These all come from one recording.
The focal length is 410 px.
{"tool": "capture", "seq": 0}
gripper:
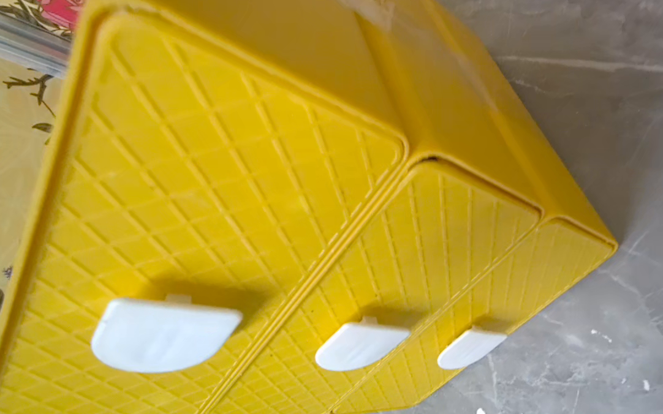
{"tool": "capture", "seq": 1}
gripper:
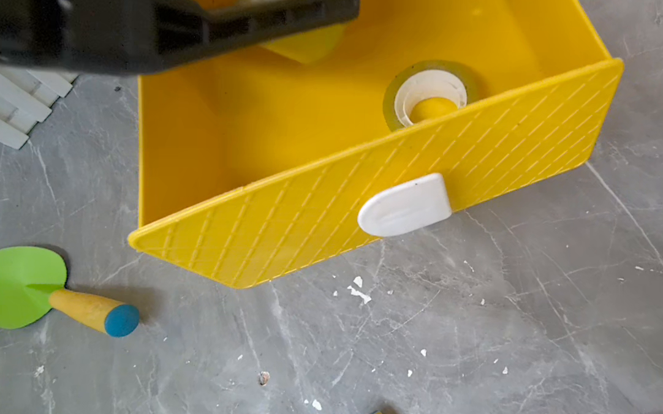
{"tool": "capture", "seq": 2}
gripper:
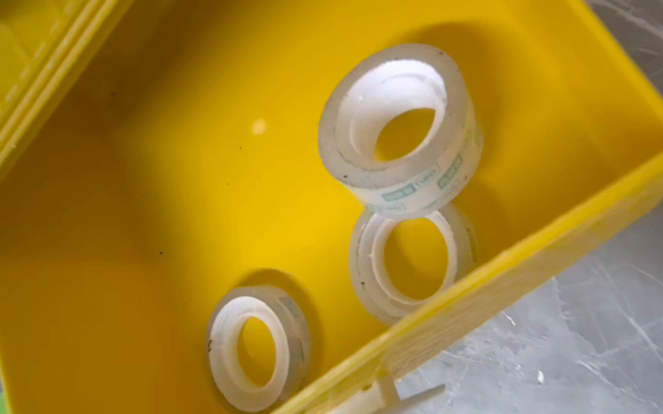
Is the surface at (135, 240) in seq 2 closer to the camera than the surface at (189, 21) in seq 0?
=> No.
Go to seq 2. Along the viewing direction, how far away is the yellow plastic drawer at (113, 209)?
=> 0.207 metres.
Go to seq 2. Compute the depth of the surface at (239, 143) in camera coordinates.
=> 0.183 metres.
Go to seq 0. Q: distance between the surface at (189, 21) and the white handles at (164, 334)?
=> 0.089 metres.
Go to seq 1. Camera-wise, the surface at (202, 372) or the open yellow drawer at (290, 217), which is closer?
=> The open yellow drawer at (290, 217).
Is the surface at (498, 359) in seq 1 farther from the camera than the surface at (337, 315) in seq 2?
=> Yes.
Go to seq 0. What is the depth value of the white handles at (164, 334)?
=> 0.144 metres.
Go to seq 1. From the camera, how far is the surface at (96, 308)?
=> 0.396 metres.
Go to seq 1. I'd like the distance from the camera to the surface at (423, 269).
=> 0.341 metres.
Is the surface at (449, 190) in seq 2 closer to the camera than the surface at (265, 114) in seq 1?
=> Yes.
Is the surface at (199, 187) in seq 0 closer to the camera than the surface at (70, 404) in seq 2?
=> Yes.
